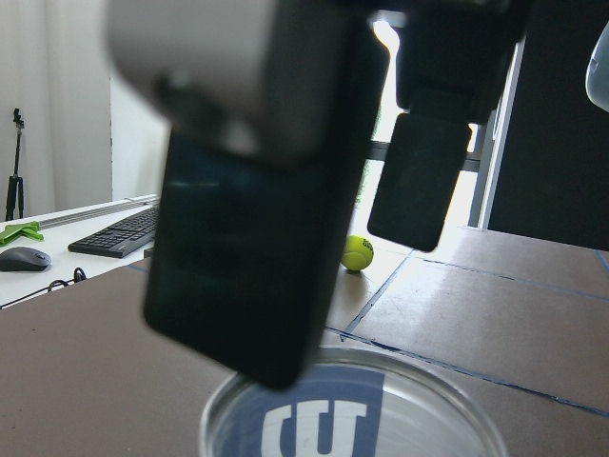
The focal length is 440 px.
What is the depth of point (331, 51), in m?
0.07
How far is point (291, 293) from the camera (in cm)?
8.0
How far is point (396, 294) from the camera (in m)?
0.74
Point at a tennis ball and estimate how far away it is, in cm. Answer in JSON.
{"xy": [358, 252], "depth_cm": 80.1}
